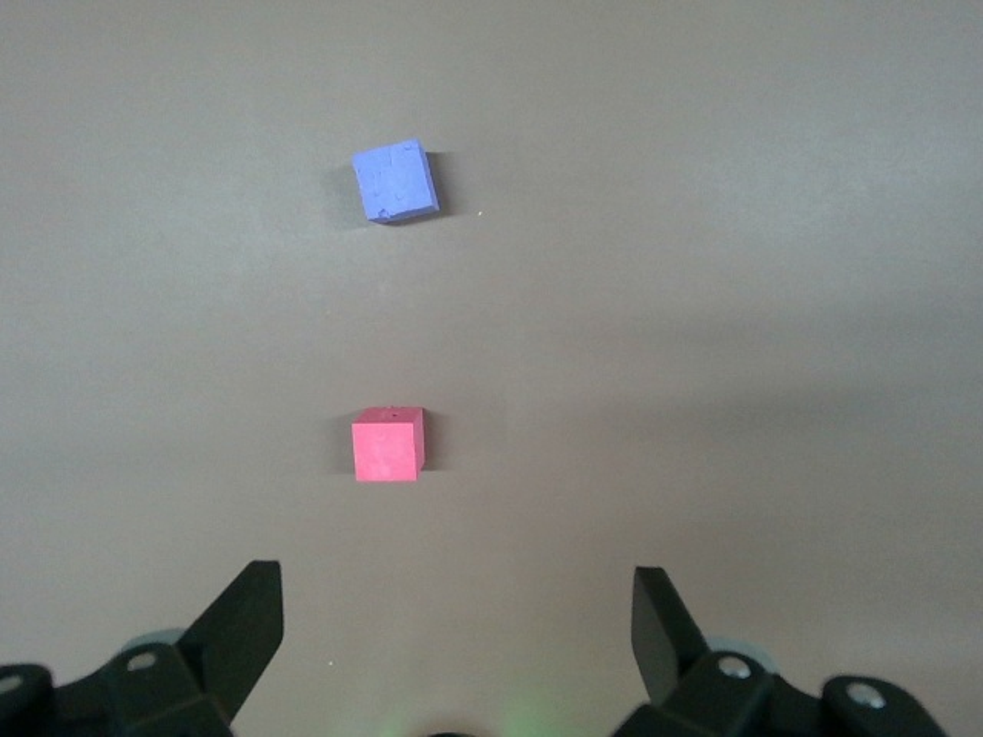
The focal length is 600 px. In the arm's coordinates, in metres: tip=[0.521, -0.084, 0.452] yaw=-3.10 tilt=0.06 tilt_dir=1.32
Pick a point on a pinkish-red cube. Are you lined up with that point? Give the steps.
Pinkish-red cube: at (386, 446)
Going straight down, the gripper lands at: (494, 371)
Error right in the picture ≈ -0.105 m
Error up in the picture ≈ -0.064 m
Picture right, in the arm's axes = (cos(yaw), sin(yaw)) = (cos(-3.10), sin(-3.10)) = (-0.999, -0.042)
Picture up, in the arm's axes = (-sin(yaw), cos(yaw)) = (0.042, -0.999)
Move = error right × picture right + error up × picture up = -0.105 × (-0.999, -0.042) + (-0.064) × (0.042, -0.999) = (0.102, 0.068) m
New position = tip + move = (0.521, -0.084) + (0.102, 0.068) = (0.623, -0.016) m
Length of the move = √(0.102² + 0.068²) = 0.123 m
Lined up (within 0.02 m)? 0.123 ≥ 0.02, so no
